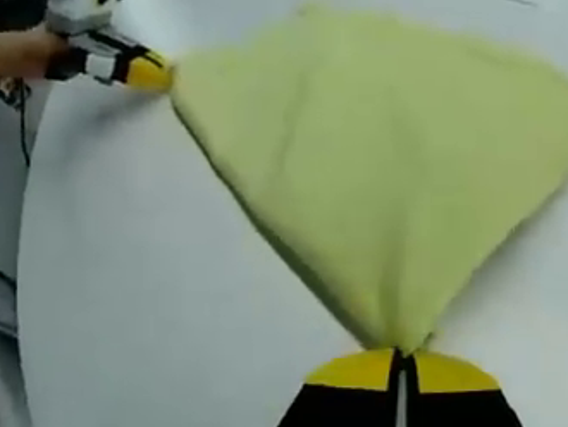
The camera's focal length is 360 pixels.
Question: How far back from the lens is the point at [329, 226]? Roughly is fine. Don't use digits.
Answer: Fifteen centimetres

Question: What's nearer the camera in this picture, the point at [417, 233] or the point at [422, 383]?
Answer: The point at [422, 383]

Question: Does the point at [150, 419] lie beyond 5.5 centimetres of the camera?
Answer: Yes

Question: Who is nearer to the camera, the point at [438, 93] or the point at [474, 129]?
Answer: The point at [474, 129]

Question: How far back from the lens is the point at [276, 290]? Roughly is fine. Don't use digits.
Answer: Sixteen centimetres

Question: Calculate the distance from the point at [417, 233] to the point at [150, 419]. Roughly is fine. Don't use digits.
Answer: Fourteen centimetres

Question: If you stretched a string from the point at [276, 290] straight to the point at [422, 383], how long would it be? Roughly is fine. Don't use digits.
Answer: Eight centimetres

